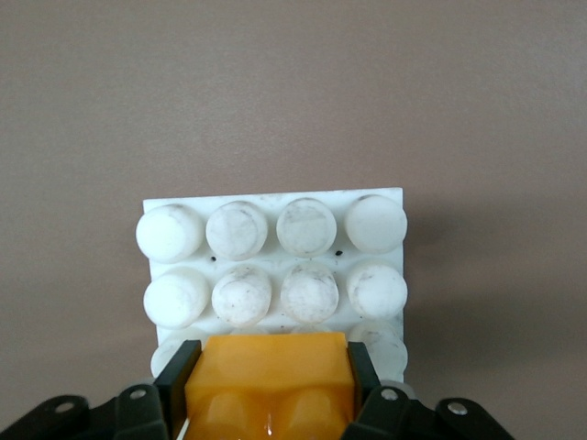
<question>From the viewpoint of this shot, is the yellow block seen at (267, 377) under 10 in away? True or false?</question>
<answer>true</answer>
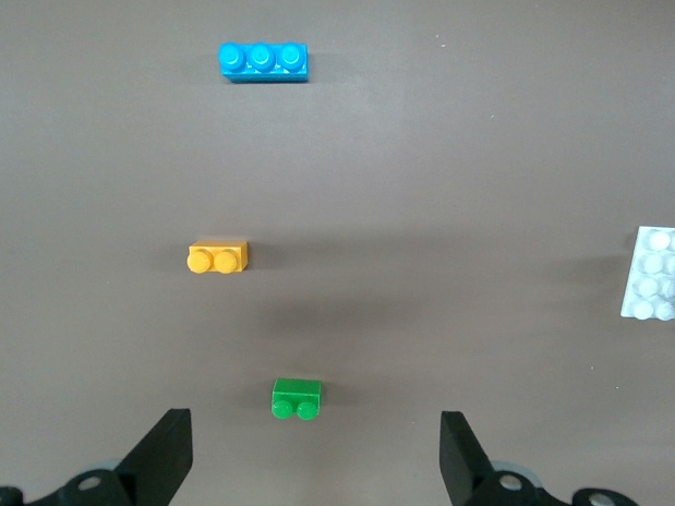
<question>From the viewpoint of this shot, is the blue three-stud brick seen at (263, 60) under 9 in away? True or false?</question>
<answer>false</answer>
